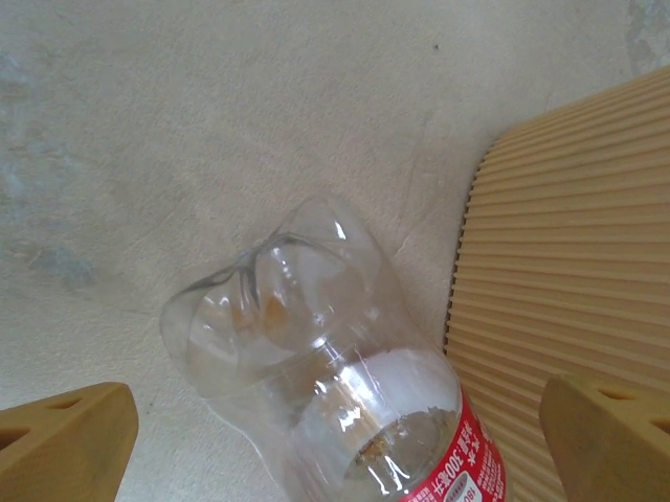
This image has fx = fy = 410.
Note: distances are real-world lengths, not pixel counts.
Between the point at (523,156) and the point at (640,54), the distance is 150mm.
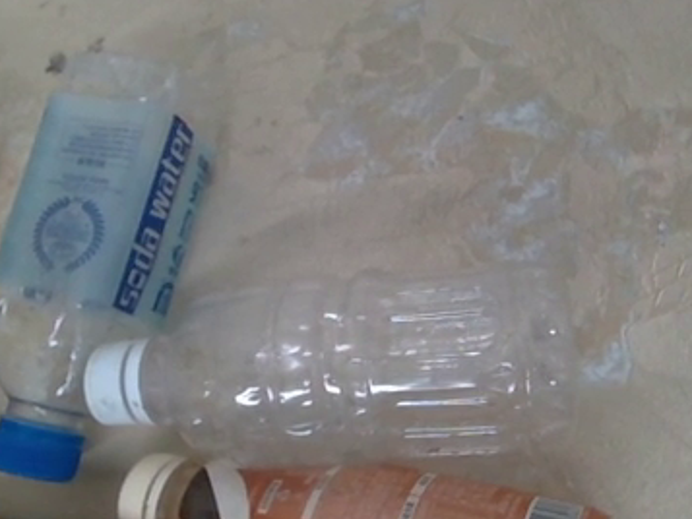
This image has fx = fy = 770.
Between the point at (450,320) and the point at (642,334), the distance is 86mm.
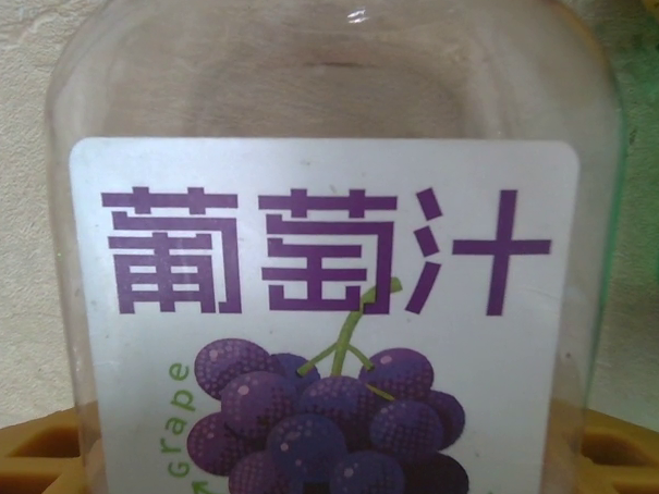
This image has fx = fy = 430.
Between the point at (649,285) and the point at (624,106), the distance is 37mm.
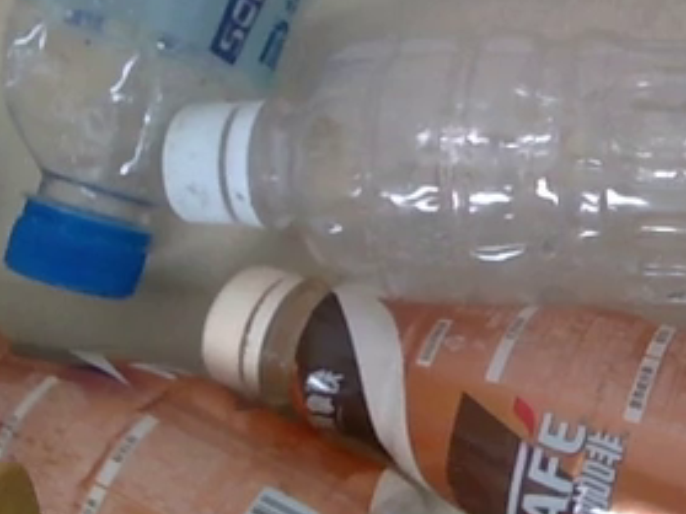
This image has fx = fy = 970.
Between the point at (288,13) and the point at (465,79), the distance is 80mm.
